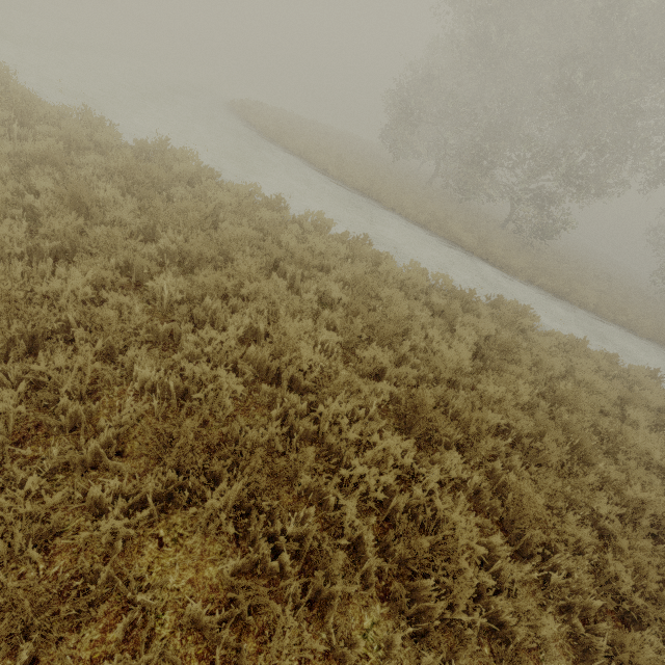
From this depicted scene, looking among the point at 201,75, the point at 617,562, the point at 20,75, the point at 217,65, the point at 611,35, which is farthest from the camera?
the point at 217,65

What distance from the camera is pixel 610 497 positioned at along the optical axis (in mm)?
4953

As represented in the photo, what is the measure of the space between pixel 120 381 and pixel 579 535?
18.5 ft

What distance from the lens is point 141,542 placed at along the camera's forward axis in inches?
103

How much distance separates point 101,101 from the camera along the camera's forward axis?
40.9 ft

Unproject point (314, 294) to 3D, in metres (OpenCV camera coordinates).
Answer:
(-0.35, -0.73, 6.43)

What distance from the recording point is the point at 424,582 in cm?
280

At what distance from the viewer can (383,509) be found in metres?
3.64

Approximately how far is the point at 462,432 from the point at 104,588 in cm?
426

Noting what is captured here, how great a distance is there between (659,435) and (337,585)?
8.00 m

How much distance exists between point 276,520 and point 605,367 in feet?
32.8

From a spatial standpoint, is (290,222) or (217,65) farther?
(217,65)

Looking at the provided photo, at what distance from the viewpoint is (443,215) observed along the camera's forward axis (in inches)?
703

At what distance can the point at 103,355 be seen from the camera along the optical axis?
12.4 ft

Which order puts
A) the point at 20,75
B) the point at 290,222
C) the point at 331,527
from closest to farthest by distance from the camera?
the point at 331,527
the point at 290,222
the point at 20,75

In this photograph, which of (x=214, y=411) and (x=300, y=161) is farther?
(x=300, y=161)

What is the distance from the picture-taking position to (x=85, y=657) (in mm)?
2064

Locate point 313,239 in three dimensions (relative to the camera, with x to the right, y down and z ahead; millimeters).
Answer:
(-438, -2121, 7582)

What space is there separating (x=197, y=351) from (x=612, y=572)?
5.34 metres

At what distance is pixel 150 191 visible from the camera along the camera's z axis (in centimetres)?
637

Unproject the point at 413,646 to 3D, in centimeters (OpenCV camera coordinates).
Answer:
(66, 259, 274)

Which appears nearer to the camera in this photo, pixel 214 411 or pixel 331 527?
pixel 331 527
